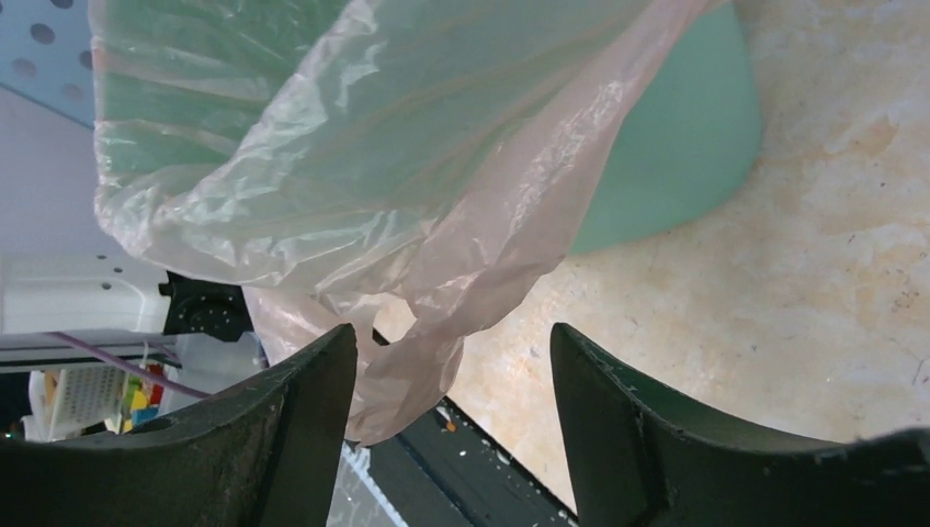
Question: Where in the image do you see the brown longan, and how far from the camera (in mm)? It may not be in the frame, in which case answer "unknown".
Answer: unknown

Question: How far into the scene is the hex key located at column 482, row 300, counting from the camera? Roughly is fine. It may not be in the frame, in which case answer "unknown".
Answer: unknown

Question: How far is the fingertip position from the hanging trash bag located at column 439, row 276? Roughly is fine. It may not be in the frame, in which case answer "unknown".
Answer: 24 millimeters

